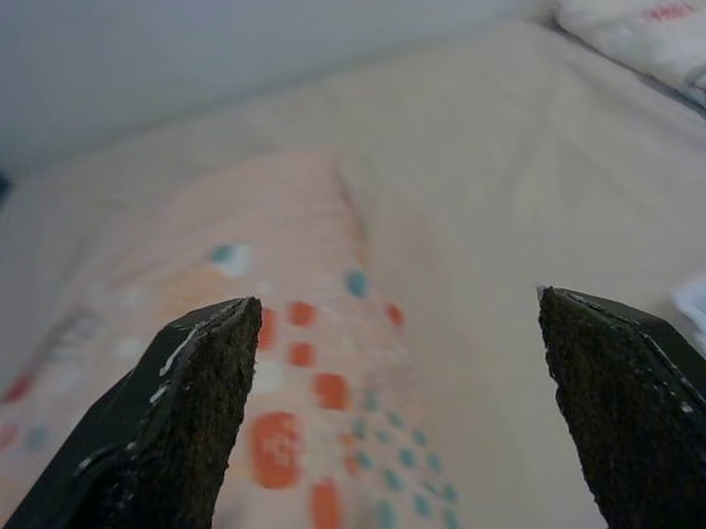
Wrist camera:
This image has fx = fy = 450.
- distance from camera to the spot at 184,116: 89.8 centimeters.
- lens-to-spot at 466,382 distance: 43.3 centimeters.
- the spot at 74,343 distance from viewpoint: 34.5 centimeters.
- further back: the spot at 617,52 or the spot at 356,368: The spot at 617,52.
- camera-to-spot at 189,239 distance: 41.3 centimeters.
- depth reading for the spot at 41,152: 88.0 centimeters.
